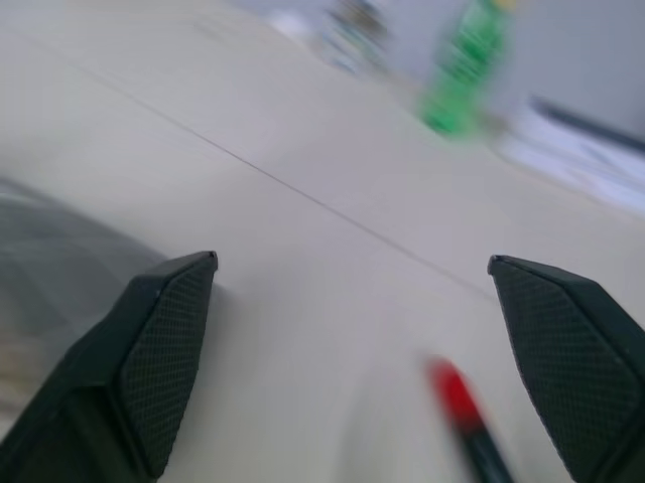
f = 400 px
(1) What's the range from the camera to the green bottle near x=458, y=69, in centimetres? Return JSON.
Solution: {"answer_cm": 44.3}
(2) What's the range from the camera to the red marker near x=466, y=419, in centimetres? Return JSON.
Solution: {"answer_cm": 19.6}
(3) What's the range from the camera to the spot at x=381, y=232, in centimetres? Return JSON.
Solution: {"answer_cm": 31.5}
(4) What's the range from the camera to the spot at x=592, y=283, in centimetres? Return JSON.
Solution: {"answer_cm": 7.4}
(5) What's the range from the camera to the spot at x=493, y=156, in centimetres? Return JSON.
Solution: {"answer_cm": 45.7}
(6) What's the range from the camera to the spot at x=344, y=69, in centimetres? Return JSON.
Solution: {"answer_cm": 56.3}
